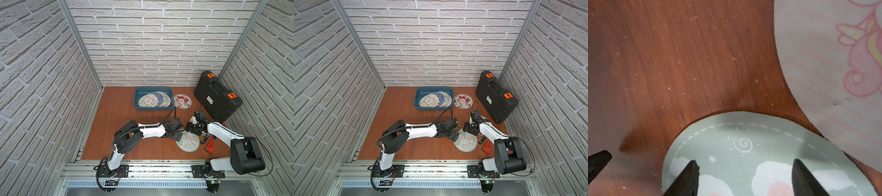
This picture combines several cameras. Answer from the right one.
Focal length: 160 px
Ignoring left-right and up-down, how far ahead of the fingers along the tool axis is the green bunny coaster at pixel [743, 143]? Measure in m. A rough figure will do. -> 0.02
